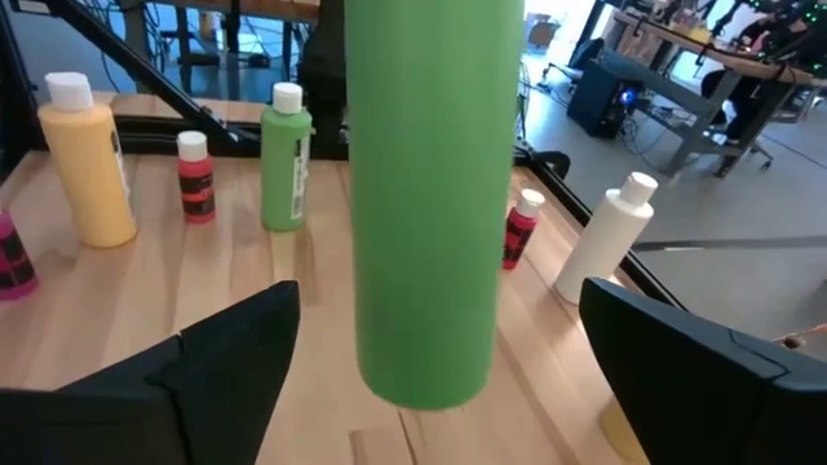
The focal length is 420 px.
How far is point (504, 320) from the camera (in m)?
0.45
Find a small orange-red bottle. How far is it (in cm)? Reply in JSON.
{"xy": [194, 155], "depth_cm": 42.0}
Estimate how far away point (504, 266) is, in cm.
51.4
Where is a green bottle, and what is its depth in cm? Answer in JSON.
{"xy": [286, 116], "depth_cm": 41.3}
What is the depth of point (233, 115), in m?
0.68
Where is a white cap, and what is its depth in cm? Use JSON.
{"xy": [70, 91], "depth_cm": 33.0}
